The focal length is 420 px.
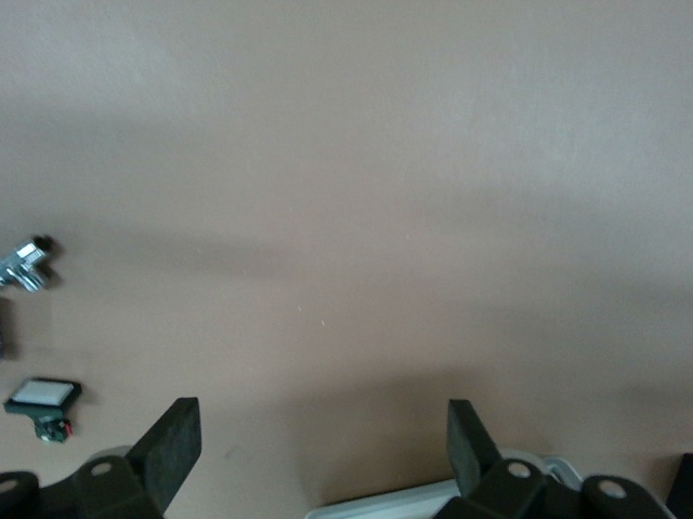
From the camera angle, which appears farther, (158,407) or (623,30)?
(158,407)

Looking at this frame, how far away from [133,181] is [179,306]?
11.5 centimetres

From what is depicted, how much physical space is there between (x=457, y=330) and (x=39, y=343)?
0.390 metres

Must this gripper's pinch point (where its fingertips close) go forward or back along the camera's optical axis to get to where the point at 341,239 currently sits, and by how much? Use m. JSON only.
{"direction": "forward", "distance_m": 0.202}

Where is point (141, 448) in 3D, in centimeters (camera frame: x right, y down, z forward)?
(-6.0, 5.3, 11.9)

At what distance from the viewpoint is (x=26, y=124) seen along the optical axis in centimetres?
32.8

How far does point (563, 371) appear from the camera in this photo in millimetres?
416

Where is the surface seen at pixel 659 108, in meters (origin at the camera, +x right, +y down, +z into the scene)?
(0.255, -0.128, 0.343)

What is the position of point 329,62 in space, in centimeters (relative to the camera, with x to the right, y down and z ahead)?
(-1.6, -15.6, 32.3)

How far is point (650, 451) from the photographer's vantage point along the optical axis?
0.452m

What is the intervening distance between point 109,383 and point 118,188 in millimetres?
190

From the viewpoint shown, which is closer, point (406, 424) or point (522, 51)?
point (522, 51)

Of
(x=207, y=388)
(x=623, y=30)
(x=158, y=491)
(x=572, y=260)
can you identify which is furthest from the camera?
(x=207, y=388)

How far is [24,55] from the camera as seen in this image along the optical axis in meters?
0.314

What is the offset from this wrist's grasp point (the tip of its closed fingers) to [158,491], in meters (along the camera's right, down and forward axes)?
(-0.046, 0.005, -0.041)

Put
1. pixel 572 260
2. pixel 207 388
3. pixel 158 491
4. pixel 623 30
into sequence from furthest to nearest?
1. pixel 207 388
2. pixel 572 260
3. pixel 623 30
4. pixel 158 491

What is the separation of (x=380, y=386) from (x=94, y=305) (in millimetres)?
276

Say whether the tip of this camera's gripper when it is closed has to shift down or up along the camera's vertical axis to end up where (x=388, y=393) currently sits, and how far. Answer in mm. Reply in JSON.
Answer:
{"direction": "down", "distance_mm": 66}

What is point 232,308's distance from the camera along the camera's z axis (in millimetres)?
382

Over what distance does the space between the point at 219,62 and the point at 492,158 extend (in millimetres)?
231

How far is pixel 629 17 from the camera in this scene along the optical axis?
1.054 ft

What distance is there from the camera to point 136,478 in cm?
11.1

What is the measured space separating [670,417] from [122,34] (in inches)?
24.51

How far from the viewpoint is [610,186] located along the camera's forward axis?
36.1cm

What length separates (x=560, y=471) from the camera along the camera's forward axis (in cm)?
43.0

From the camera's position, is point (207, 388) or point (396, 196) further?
point (207, 388)

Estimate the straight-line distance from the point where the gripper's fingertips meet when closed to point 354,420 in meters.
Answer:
0.277
